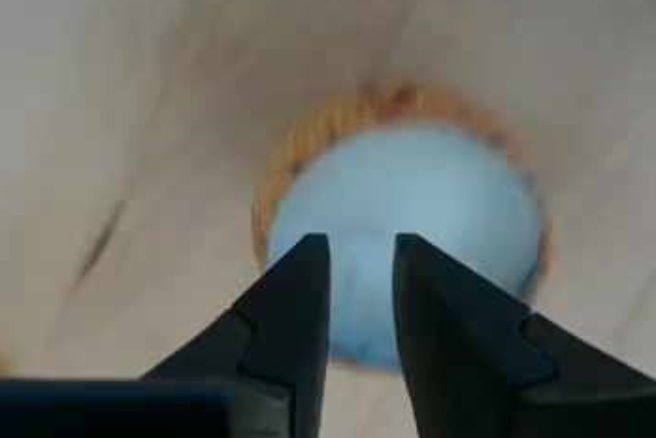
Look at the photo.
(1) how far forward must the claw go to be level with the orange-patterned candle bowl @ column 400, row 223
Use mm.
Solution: Roughly 7 millimetres.
